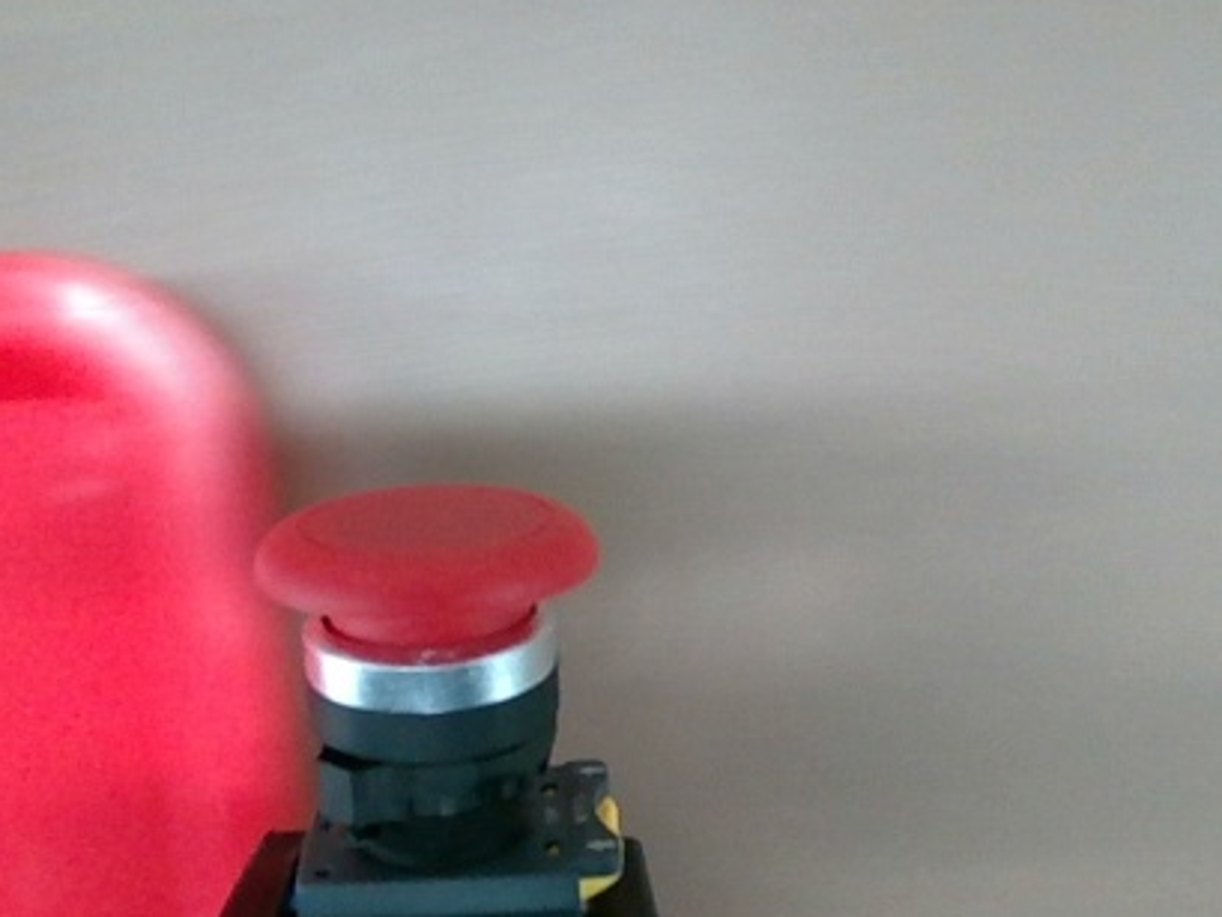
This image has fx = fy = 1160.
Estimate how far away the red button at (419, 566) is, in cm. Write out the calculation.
Physical span: about 4.0 cm
Endpoints: (258, 575), (595, 557)
Apparent span = sqrt((595 - 258)^2 + (575 - 557)^2) = 337 px
Distance from the camera = focal length * physical span / apparent span = 1160 * 4.0 / 337 = 13.8 cm
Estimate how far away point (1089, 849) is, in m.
0.230
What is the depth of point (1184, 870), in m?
0.231
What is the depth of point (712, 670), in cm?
22.4
